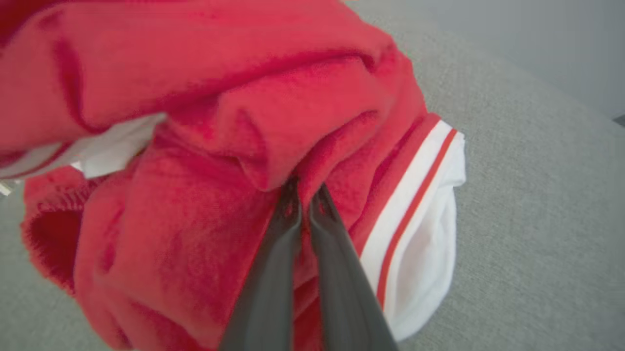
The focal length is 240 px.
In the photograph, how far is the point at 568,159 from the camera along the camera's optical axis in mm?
179

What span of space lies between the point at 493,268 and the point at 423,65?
0.167 metres

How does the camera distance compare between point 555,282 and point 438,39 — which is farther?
point 438,39

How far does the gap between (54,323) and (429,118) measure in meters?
0.260

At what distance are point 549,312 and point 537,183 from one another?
0.086 m

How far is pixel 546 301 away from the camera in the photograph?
0.448 feet

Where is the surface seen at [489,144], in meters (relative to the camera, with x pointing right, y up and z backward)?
(0.136, 0.018, -0.177)

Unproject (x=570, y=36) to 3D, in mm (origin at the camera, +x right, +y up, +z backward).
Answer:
(378, 192, -320)

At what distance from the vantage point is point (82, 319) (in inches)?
5.20

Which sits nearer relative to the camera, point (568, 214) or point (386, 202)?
point (386, 202)

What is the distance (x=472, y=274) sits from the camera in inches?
5.53

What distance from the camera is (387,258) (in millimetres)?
110

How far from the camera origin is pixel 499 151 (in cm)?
17.6

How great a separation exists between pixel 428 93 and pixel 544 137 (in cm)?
10.1

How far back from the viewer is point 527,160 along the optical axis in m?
0.175

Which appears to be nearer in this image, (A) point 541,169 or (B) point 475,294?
(B) point 475,294

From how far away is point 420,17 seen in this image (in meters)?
0.244
